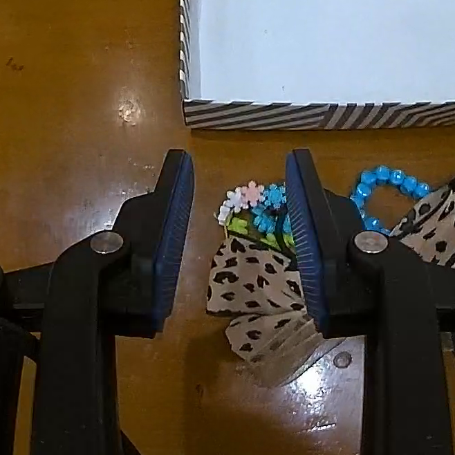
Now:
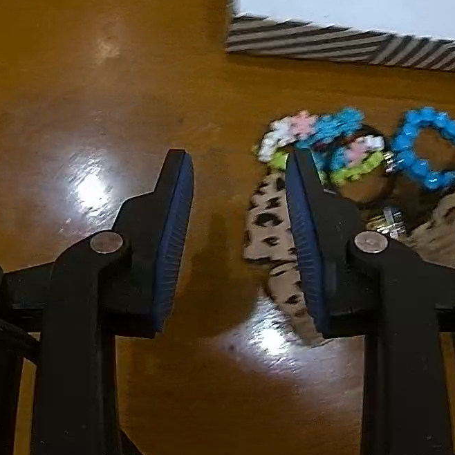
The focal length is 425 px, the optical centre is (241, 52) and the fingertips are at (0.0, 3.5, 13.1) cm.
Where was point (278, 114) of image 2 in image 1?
[232, 185]
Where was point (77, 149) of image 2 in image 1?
[65, 221]
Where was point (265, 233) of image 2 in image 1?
[223, 289]
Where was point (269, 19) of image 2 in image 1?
[214, 102]
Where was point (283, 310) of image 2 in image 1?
[241, 357]
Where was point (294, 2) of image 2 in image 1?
[249, 81]
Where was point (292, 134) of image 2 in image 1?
[244, 202]
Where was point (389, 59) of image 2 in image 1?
[341, 125]
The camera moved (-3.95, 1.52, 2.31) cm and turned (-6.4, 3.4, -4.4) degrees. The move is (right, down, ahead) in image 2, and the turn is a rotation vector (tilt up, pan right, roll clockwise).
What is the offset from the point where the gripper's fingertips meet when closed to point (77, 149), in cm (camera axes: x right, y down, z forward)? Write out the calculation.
Same point in image 1: (65, 221)
Lens distortion: too large to triangulate
Estimated depth ~ 19.2 cm
Right of the camera ~ -8.0 cm
Down from the camera ~ 4.7 cm
From the fingertips = (right, down, depth) - fingertips = (-8.0, 4.7, 19.2) - (0.0, 3.5, 13.1) = (-8.0, 1.2, 6.1) cm
Between the fingers? no
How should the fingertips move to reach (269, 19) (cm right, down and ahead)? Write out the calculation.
Same point in image 1: (214, 102)
Lens distortion: small
Without the rotation = (214, 102) rotated by (6.4, -3.4, 4.4) degrees = (187, 51)
Disparity in x = 187 - 269 = -82 px
Pixels from centre = 187 - 241 = -54 px
Depth = (focal length * move right - pixels from centre * move ahead) / disparity = (425 * (-3.95) - (-54) * 2.31) / (-82) = (-1678.75 - (-124.74)) / (-82) = -1554.01 / (-82) = 19.0 cm
Right of the camera = (x - centre x) * depth / focal length = (269 - 241) * 19.0 / 425 = 1.3 cm
Down from the camera = (y - centre y) * depth / focal length = (19 - 52) * 19.0 / 425 = -1.5 cm
From the fingertips = (right, down, depth) - fingertips = (1.3, -1.5, 19.0) - (0.0, 3.5, 13.1) = (1.3, -5.0, 5.9) cm
Between the fingers? no
